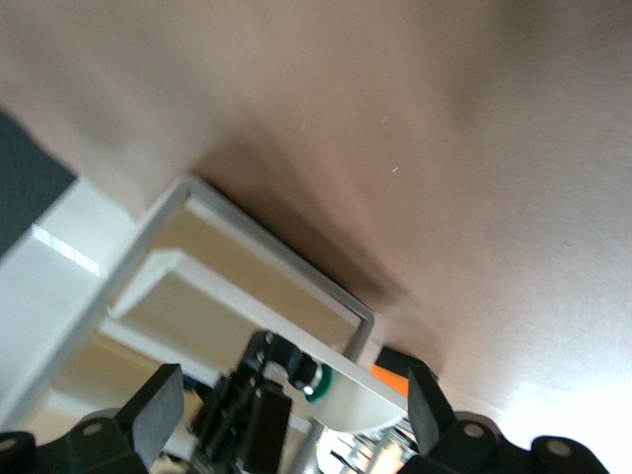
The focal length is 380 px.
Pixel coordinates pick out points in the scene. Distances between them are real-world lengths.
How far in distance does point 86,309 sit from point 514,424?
1.997 feet

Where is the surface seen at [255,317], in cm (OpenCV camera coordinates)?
(-4.8, 5.7, 28.5)

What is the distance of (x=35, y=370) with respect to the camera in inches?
11.78

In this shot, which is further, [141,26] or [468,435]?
[141,26]

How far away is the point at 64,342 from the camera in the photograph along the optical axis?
0.305 m

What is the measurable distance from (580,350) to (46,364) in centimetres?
40.7

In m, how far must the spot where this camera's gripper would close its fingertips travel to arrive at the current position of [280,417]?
0.119

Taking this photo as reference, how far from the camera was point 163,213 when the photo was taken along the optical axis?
0.349 metres

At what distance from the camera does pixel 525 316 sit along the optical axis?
0.278 m

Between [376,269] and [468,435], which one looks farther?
[376,269]

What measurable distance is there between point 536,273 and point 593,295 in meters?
0.031

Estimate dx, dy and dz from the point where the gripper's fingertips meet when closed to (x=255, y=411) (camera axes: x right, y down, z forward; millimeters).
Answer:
(-33, 54, 97)

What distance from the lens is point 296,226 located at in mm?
366

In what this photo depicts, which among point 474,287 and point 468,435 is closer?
point 468,435

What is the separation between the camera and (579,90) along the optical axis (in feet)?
0.410

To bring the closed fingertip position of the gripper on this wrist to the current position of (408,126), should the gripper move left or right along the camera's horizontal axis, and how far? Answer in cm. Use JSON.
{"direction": "right", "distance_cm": 5.2}

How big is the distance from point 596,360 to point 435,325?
0.145m

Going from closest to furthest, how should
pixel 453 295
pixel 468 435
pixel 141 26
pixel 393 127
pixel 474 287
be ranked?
1. pixel 468 435
2. pixel 393 127
3. pixel 141 26
4. pixel 474 287
5. pixel 453 295

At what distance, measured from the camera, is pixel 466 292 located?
29.7 centimetres

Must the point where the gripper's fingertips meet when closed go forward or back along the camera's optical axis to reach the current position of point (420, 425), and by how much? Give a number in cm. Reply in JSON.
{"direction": "back", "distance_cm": 3.4}

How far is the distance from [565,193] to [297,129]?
0.467 feet

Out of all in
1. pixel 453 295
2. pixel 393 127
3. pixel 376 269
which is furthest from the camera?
pixel 376 269

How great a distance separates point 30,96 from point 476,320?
555 mm

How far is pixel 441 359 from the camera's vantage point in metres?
0.497

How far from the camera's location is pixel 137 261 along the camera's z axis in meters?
0.334

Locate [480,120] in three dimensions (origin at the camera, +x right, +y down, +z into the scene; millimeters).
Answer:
(66, -49, 155)

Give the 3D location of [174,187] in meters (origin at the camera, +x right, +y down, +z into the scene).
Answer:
(-0.135, -0.051, 0.357)
